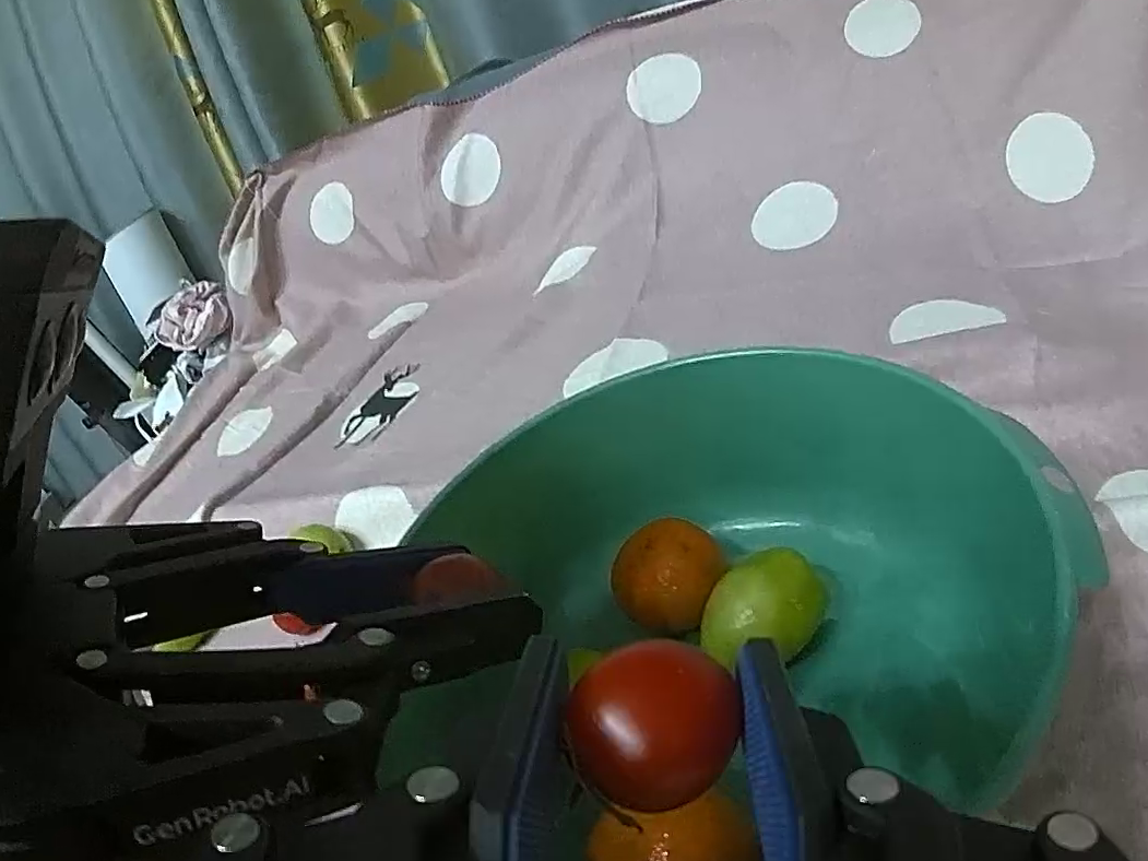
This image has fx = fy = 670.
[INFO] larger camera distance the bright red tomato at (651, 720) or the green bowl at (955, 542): the green bowl
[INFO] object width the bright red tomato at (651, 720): 0.029 m
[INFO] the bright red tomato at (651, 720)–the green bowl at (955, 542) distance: 0.149 m
